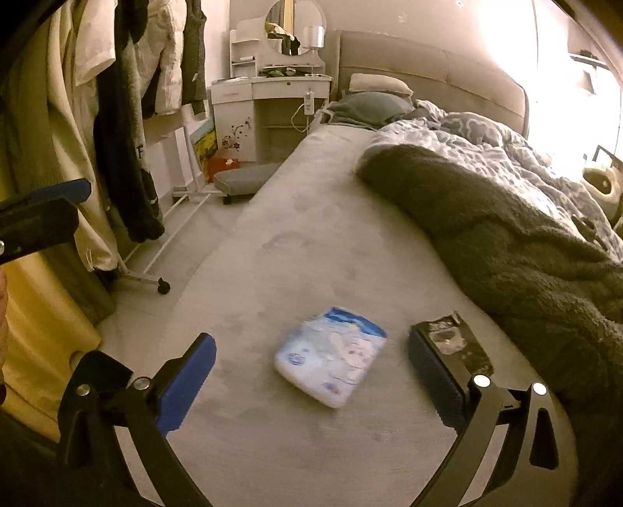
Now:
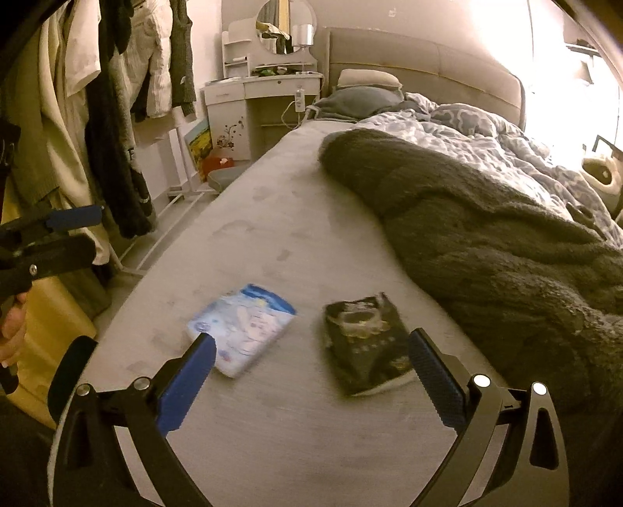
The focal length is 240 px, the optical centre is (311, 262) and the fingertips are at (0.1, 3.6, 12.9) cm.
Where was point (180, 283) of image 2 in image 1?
[240, 303]
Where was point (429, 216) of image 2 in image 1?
[483, 239]
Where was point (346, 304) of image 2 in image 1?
[429, 324]
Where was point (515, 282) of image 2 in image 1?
[554, 300]
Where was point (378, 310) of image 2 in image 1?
[458, 328]
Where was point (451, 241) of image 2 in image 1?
[500, 263]
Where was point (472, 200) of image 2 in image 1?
[515, 225]
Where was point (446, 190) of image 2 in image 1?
[497, 216]
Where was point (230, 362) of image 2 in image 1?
[337, 393]
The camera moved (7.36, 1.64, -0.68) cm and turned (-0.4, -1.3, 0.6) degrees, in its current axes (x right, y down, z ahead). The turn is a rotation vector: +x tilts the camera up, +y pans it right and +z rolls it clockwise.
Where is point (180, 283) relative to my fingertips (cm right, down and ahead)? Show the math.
In image 1: (240, 303)
Lens distortion: too large to triangulate
Depth ≈ 22.0 cm
Right of the camera ≈ -13.4 cm
Down from the camera ≈ 2.1 cm
Offset = (right, down, depth) − fingertips = (-13.4, 2.1, 22.0) − (0.1, 3.6, 12.9) = (-13.5, -1.5, 9.1) cm
Is that point where the fingertips would close? no
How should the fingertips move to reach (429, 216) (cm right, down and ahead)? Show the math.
In image 1: (483, 239)
Lens distortion: too large to triangulate
Depth ≈ 20.9 cm
Right of the camera ≈ 11.4 cm
Down from the camera ≈ -4.5 cm
Offset = (right, down, depth) − fingertips = (11.4, -4.5, 20.9) − (0.1, 3.6, 12.9) = (11.3, -8.1, 8.0) cm
Is that point where the fingertips would close? no
